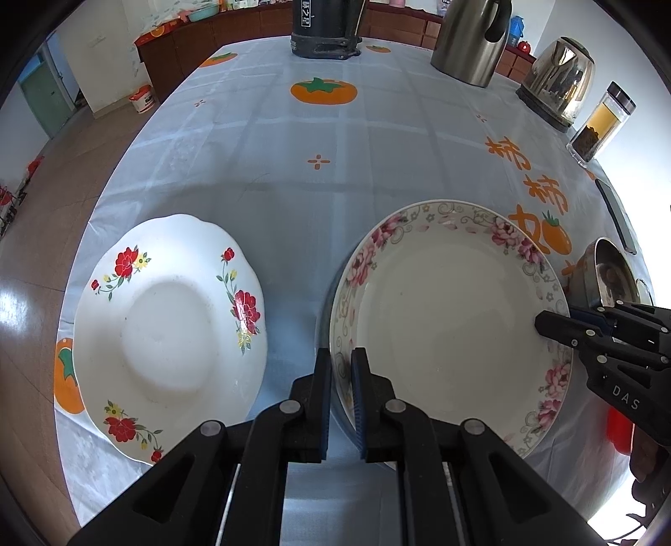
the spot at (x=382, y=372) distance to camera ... 5.7in
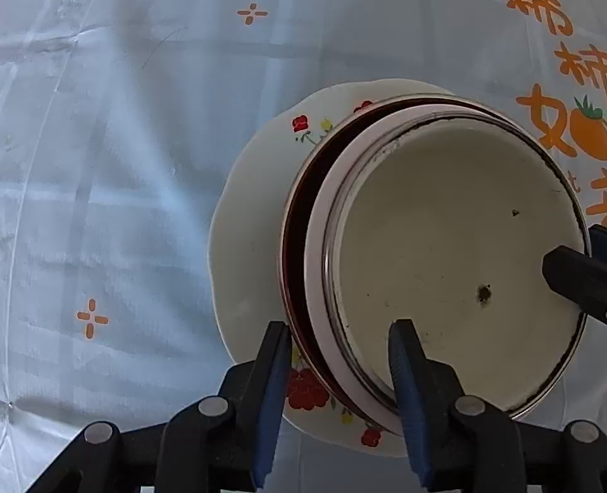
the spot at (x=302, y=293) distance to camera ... 4.4in
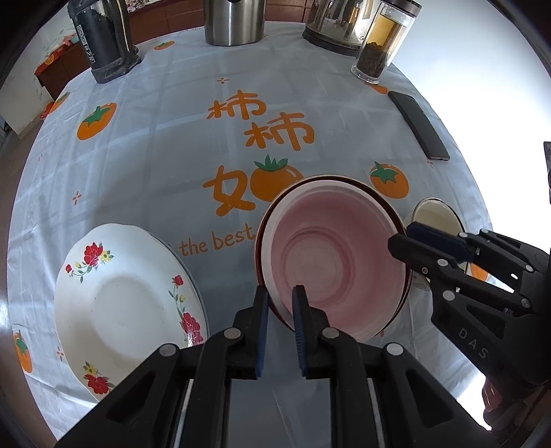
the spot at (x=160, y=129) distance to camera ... 8.8in
